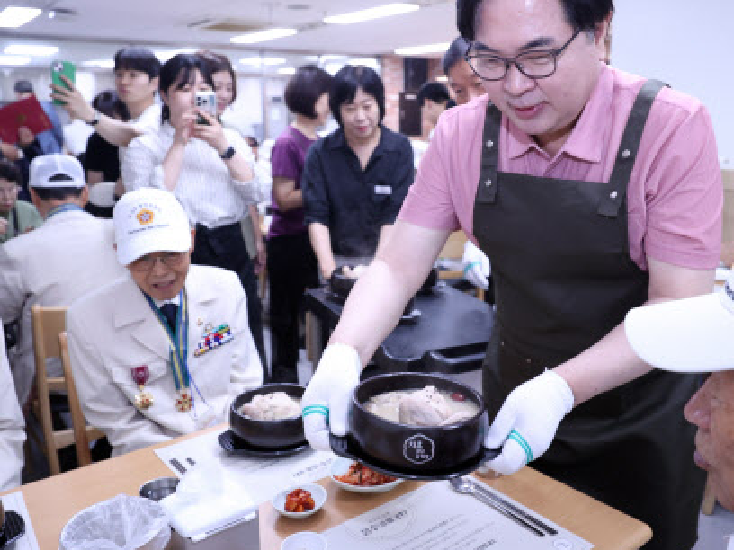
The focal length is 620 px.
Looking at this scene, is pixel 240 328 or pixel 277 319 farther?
pixel 277 319

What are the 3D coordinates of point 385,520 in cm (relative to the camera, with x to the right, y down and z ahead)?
(4, 51, 127)

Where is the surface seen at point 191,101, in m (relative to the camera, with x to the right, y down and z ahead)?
(-0.89, -0.87, 3.06)

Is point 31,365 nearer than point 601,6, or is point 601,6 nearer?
point 601,6

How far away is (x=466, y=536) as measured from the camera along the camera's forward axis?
1211mm

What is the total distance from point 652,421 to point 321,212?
2195mm

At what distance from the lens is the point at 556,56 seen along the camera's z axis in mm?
1248

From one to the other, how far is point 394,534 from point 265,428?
0.42 m

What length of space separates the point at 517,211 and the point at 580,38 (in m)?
0.40

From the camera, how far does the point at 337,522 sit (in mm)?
1261

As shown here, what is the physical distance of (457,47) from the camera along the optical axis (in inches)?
121

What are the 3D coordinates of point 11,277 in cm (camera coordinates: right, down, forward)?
(-154, 1, 258)

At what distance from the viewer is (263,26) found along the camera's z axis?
9.24 m

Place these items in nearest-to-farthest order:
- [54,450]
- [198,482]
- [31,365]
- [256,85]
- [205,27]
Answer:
[198,482] → [54,450] → [31,365] → [205,27] → [256,85]

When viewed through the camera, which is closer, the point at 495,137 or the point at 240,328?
the point at 495,137

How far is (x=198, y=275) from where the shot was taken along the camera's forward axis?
84.5 inches

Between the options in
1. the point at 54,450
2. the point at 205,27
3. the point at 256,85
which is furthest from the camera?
the point at 256,85

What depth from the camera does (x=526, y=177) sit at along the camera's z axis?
1.47 meters

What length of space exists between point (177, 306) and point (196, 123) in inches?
54.1

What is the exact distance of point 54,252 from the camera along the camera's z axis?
8.51 feet

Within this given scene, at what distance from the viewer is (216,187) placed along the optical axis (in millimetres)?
3259

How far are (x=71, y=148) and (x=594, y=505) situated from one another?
29.6 ft

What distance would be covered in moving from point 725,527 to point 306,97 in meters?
3.15
